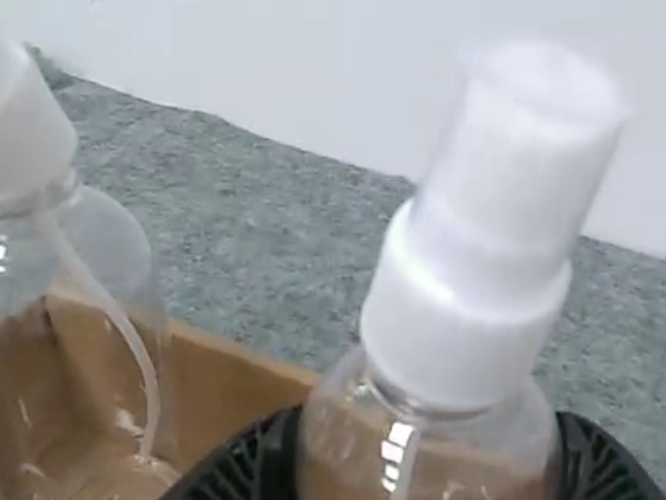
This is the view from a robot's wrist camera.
**The point at (214, 216) or the point at (227, 363), farther from camera?**
point at (214, 216)

**The point at (402, 40) or the point at (258, 445), farther from camera?**
point at (402, 40)

**The point at (198, 71) or the point at (222, 397), farther from camera?**
point at (198, 71)

**Need depth of the point at (410, 151) from the camera. Give it in meters. Round it. Digits only.**
0.34

**Measure how far the point at (227, 363) and the point at (402, 40) are from each other. Give it in meters. Round it. Digits only.**
0.18

